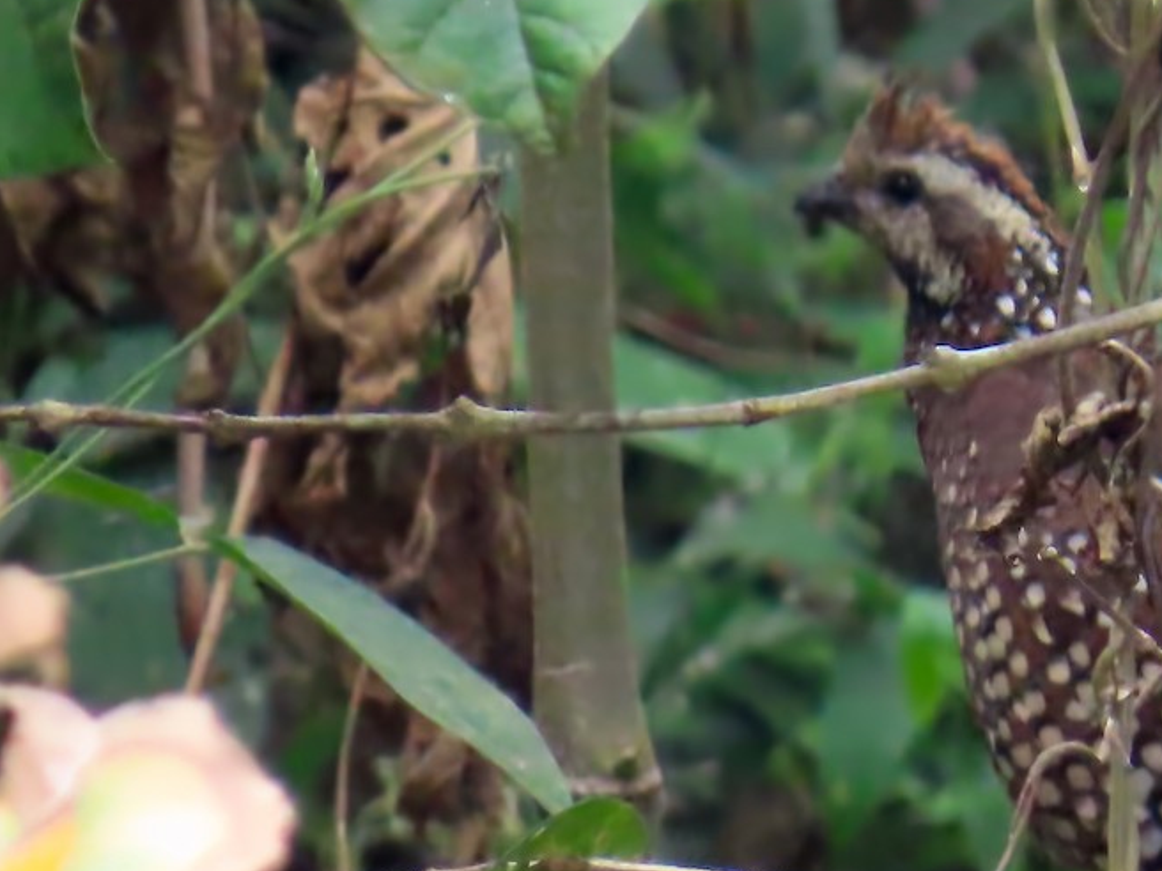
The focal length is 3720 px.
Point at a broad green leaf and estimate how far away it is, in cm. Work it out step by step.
Location: (415, 668)
Edge pixels: (224, 540), (569, 790)
Apparent size = sqrt((569 - 224)**2 + (790 - 540)**2) = 426 px
Actual size ~ 6.8 cm
Distance from the camera = focal length * actual size / apparent size = 3720 * 6.8 / 426 = 59.4 cm
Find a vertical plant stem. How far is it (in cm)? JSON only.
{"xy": [583, 562], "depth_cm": 66.9}
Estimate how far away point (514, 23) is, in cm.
52.9
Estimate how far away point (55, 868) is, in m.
0.386
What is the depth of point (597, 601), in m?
0.671
